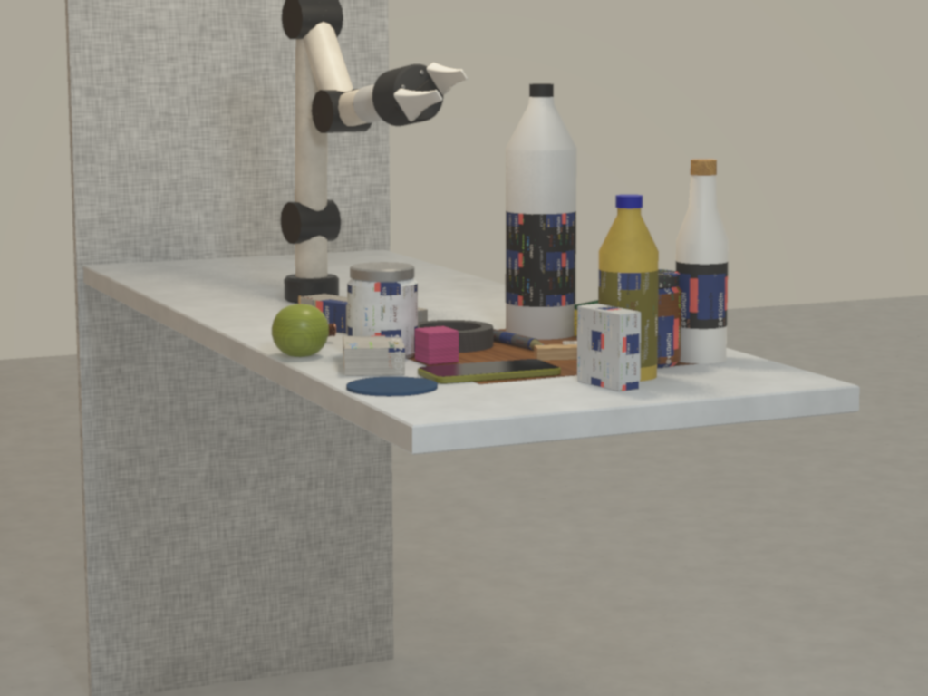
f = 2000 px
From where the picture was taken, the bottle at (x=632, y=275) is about 7ft away.
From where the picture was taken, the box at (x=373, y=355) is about 7ft away.
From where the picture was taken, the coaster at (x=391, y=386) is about 7ft away.
